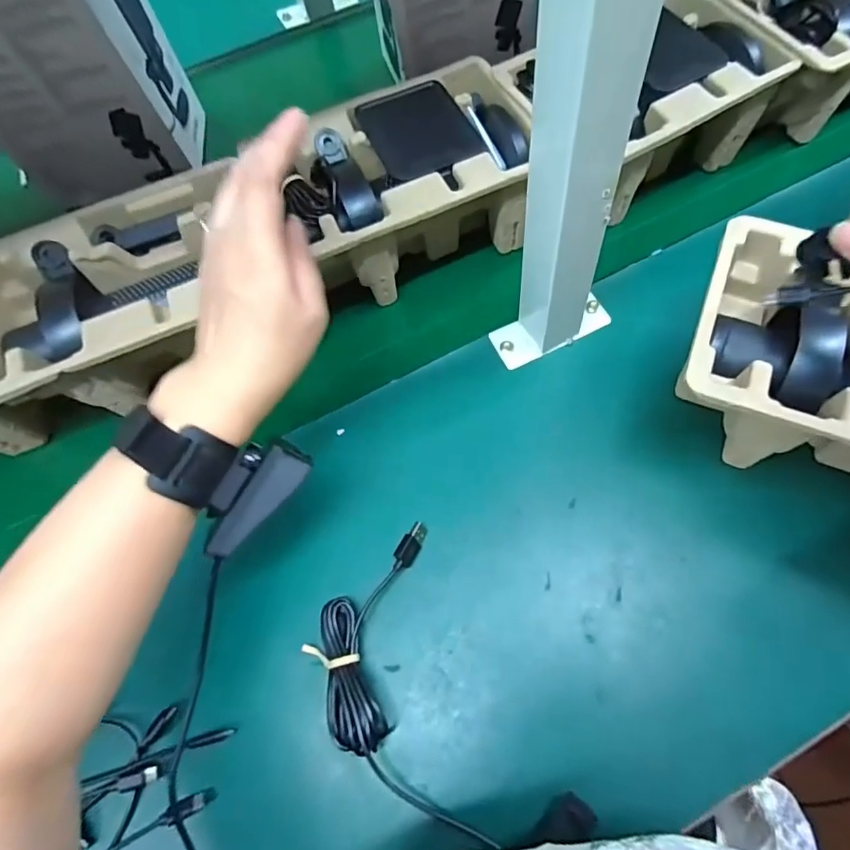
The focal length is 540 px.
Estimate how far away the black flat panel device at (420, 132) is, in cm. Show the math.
Endpoints: (374, 151), (460, 108)
Real size ≈ 7.8 cm
Apparent size = √((460 - 374)² + (151 - 108)²) = 96 px
Depth = focal length · real size / apparent size = 540 · 7.8 / 96 = 43.9 cm
